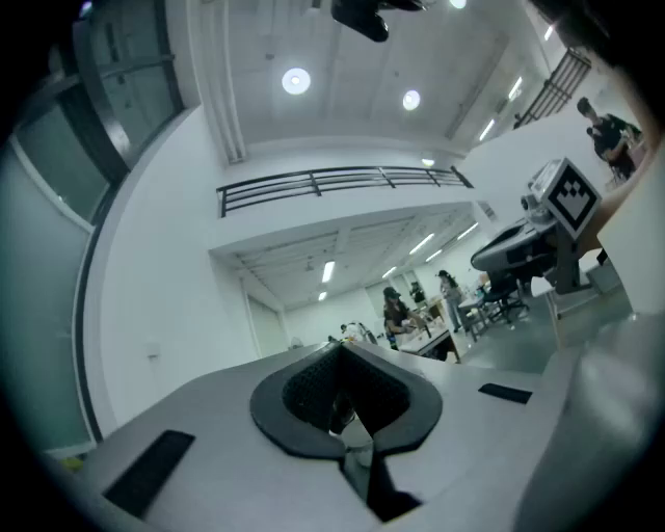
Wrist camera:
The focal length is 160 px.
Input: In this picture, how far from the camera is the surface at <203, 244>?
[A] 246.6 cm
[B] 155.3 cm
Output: [B]
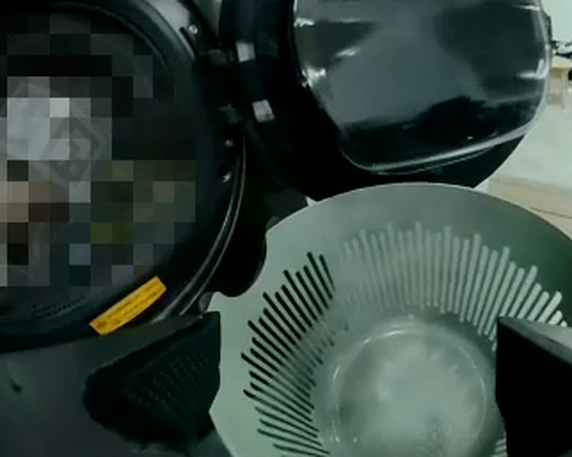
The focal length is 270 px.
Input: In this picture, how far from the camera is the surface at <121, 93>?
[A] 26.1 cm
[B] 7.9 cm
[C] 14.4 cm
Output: [A]
